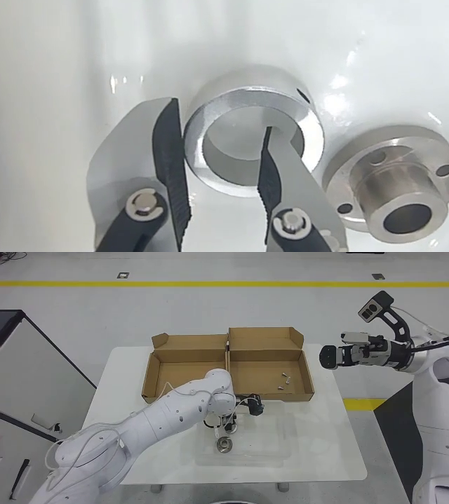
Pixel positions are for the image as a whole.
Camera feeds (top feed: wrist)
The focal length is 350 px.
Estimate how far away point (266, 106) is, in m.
0.119
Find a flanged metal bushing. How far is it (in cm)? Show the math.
Position in the image: (395, 184)
Endpoints: (368, 231), (414, 125)
Span in the image = sqrt((414 - 368)**2 + (231 - 125)**2) = 116 px
Physical span ~ 4.6 cm
Depth = focal length * physical span / span in the image = 350 * 4.6 / 116 = 13.9 cm
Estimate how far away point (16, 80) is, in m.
0.128
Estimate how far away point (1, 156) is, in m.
0.149
